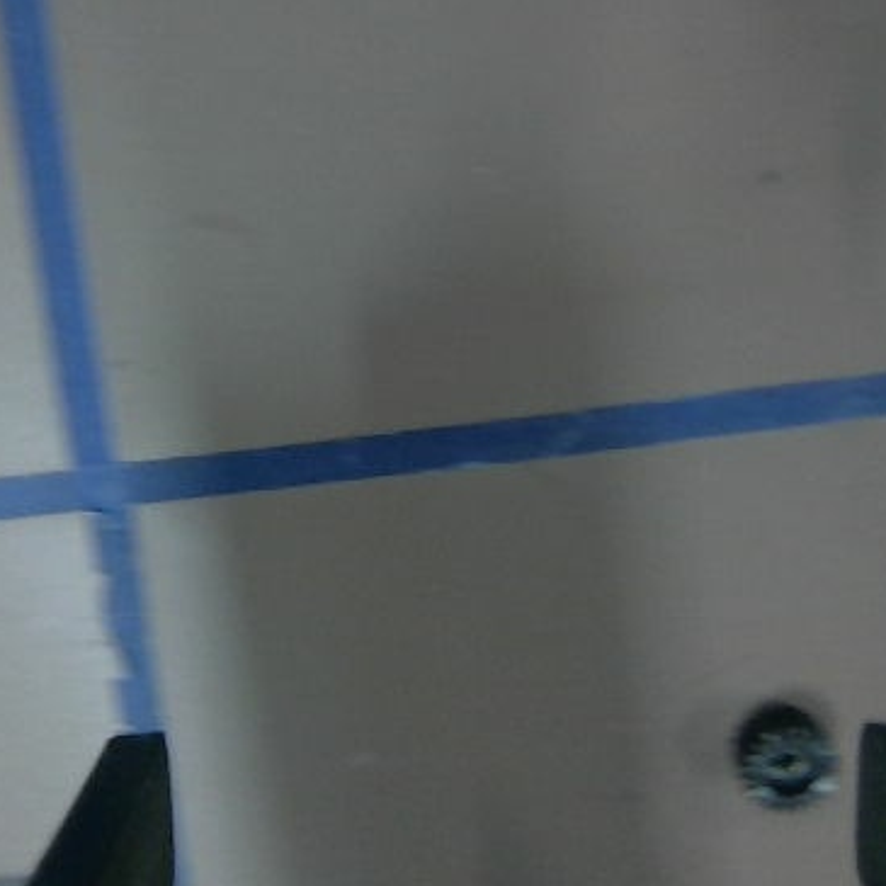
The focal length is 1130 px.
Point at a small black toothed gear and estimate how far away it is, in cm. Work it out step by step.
Pixel: (787, 758)
Edge pixels: (741, 777), (826, 735)
Size in pixels = sqrt((826 - 741)^2 + (777 - 735)^2) = 95 px
Actual size ≈ 2.2 cm
Distance from the camera = focal length * actual size / size in pixels = 1130 * 2.2 / 95 = 26.2 cm
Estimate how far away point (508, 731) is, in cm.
26.4
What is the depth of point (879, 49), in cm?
23.0
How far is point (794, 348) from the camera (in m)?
0.24
